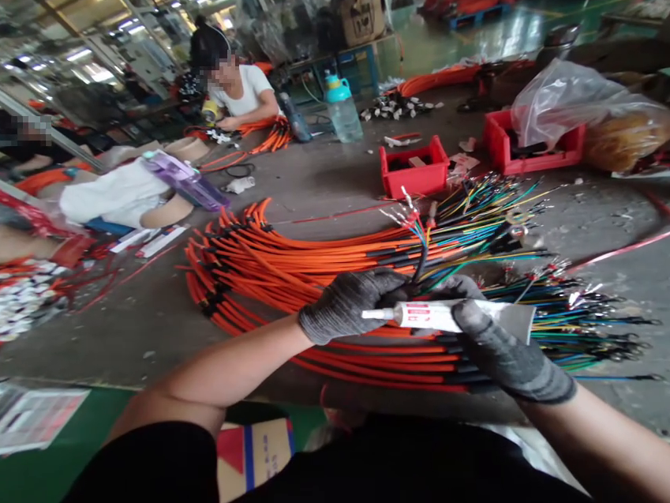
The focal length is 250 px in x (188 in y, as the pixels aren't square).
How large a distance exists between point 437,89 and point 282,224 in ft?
4.36

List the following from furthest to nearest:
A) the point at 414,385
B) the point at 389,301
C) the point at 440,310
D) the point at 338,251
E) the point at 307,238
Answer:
1. the point at 307,238
2. the point at 338,251
3. the point at 414,385
4. the point at 389,301
5. the point at 440,310

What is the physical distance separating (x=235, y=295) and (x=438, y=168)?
0.63 meters

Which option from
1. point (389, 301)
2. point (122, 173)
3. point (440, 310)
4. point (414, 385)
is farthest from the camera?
point (122, 173)

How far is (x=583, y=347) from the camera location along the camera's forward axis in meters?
0.33

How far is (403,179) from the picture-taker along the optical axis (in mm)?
618

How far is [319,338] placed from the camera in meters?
0.25

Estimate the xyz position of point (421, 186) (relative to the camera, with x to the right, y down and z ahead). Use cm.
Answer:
(22.1, -22.0, 63.2)

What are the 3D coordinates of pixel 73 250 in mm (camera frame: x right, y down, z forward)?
(-1018, -4, 1012)

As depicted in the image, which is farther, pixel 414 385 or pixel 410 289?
pixel 414 385

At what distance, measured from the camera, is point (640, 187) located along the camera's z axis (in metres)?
0.49

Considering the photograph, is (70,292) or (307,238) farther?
(70,292)

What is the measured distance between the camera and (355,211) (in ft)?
2.27

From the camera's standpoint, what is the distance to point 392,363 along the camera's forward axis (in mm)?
382

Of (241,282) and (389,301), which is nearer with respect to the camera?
(389,301)

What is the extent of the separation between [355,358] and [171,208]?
91.7cm

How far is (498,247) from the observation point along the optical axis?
48.1cm

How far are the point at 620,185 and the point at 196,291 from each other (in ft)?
3.35

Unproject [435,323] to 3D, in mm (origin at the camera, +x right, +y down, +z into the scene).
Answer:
(78, 74, 186)

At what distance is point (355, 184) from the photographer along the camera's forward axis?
31.40 inches

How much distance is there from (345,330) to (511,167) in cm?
63.9

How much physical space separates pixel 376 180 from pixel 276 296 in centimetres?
55.9

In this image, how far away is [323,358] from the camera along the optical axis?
0.43 meters
